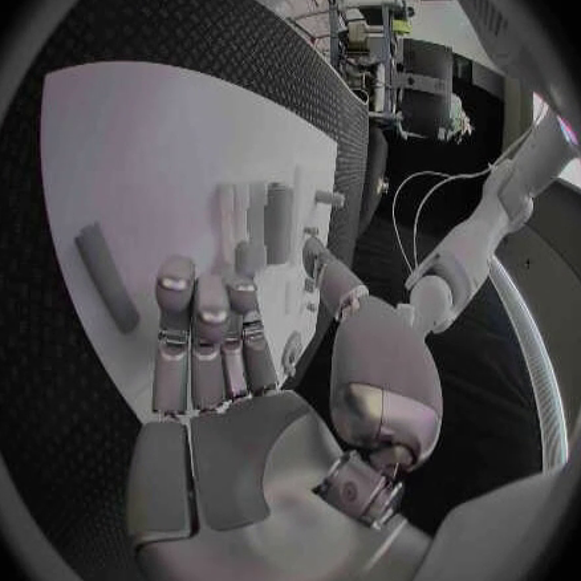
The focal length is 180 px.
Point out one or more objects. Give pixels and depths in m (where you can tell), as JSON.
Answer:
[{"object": "board", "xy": [139, 146], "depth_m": 0.063}, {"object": "loose cylinder", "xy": [105, 277]}]

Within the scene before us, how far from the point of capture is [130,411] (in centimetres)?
8.8

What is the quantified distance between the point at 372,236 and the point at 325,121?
6.779ft

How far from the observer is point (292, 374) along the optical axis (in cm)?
33.6

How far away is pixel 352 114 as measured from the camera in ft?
1.118

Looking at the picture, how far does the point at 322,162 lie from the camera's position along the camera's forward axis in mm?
257

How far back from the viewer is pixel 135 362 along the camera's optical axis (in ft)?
0.295

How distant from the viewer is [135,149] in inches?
2.41

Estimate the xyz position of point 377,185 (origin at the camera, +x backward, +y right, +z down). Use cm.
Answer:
(-135.3, 75.5, -72.3)

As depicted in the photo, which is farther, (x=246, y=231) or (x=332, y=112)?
(x=332, y=112)

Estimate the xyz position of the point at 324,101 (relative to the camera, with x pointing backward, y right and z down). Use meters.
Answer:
(-0.221, 0.057, -0.238)

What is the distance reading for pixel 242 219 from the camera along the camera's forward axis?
0.147 m

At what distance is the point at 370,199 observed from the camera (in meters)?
1.285

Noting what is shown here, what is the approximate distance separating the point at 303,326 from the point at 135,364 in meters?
0.311

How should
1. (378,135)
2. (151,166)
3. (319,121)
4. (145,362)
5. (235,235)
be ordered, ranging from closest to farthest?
(151,166)
(145,362)
(235,235)
(319,121)
(378,135)

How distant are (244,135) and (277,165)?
0.169ft

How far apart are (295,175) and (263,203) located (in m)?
0.064

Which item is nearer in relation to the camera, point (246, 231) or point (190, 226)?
point (190, 226)
